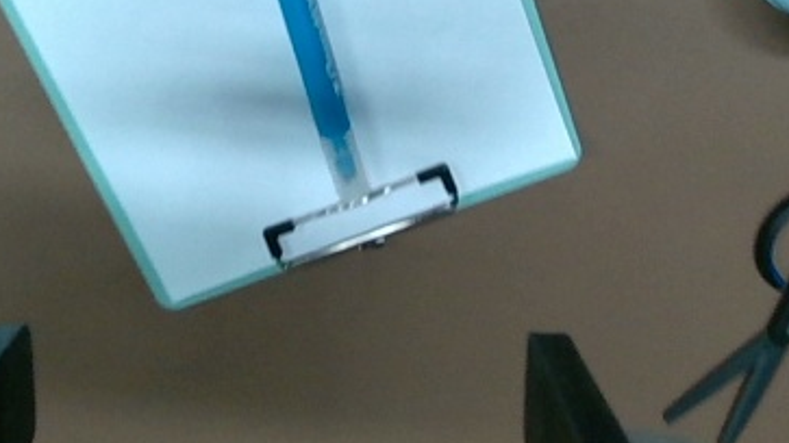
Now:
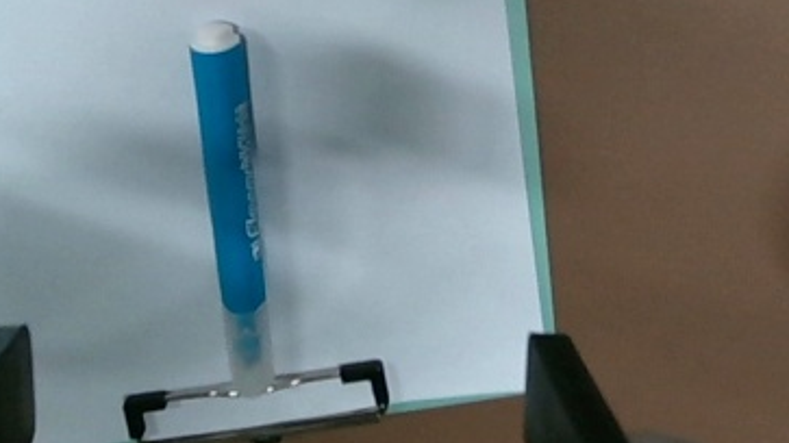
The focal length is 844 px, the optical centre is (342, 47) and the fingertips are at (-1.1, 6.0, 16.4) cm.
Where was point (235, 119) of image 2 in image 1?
out of view
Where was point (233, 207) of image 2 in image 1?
[314, 54]
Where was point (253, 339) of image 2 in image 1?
[347, 158]
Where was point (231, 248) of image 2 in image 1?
[317, 85]
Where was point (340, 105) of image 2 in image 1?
out of view
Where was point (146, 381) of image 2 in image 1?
[277, 214]
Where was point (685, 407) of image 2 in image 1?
[684, 161]
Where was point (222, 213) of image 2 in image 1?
[307, 62]
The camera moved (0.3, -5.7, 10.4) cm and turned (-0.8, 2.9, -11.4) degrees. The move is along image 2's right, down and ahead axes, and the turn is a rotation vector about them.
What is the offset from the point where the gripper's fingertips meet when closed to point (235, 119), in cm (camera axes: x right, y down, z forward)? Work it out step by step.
Same point in image 1: out of view, so can't triangulate
Depth by eye ≈ 25.9 cm
Right of the camera = (x - centre x) × depth / focal length = (235 - 342) × 25.9 / 844 = -3.3 cm
Down from the camera = (y - centre y) × depth / focal length = (119 - 47) × 25.9 / 844 = 2.2 cm
From the fingertips = (right, down, depth) - fingertips = (-3.3, 2.2, 25.9) - (-1.1, 6.0, 16.4) = (-2.2, -3.8, 9.5) cm
Is that point where the fingertips would close? no
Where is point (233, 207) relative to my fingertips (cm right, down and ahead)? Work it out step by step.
Same point in image 1: (314, 54)
Lens distortion: small
With the camera's turn undone = (314, 54) rotated by (0.8, -2.9, 11.4) degrees = (272, 32)
Disparity in y = 32 - 207 = -175 px
Pixels from centre = 32 - 47 = -15 px
Depth = (focal length × move down - pixels from centre × move ahead) / disparity = (844 × (-5.7) - (-15) × 10.4) / (-175) = (-4810.8 - (-156)) / (-175) = -4654.8 / (-175) = 26.6 cm
Right of the camera = (x - centre x) × depth / focal length = (233 - 342) × 26.6 / 844 = -3.4 cm
Down from the camera = (y - centre y) × depth / focal length = (207 - 47) × 26.6 / 844 = 5.0 cm
From the fingertips = (right, down, depth) - fingertips = (-3.4, 5.0, 26.6) - (-1.1, 6.0, 16.4) = (-2.3, -1.0, 10.2) cm
Is that point where the fingertips would close? no
